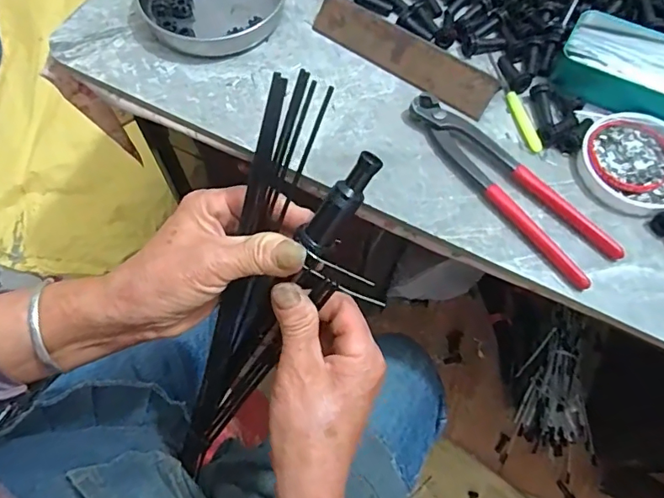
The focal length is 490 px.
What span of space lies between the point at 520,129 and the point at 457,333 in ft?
2.584

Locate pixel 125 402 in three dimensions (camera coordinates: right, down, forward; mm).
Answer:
(-214, 159, 503)

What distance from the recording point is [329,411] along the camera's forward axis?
26.7 centimetres

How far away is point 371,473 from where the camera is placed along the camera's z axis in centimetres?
46.4

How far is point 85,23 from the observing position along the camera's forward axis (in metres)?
0.481

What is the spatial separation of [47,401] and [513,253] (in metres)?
0.466

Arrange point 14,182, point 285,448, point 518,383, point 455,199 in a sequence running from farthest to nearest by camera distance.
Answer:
point 518,383 > point 14,182 > point 455,199 > point 285,448

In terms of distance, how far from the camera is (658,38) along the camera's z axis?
0.441 m

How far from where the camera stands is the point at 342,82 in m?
0.450

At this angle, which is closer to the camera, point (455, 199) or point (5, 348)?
point (5, 348)

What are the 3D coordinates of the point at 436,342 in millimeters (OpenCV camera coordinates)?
(237, 214, 1139)

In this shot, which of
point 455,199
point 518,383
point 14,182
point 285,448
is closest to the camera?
point 285,448

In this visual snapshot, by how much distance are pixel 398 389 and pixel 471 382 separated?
2.195ft

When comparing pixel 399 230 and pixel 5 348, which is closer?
pixel 5 348

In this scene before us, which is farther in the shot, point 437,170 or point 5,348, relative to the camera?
point 437,170

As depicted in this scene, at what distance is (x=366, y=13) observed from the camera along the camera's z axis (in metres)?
0.455

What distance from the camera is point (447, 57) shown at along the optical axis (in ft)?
1.406

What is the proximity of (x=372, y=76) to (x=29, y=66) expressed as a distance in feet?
2.679

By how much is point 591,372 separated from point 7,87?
1352 millimetres

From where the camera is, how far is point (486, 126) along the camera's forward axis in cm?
43.4

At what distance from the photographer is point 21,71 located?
36.92 inches

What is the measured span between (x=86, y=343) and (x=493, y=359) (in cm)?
100.9

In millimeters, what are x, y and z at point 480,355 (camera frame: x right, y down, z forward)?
(339, 243, 1142)
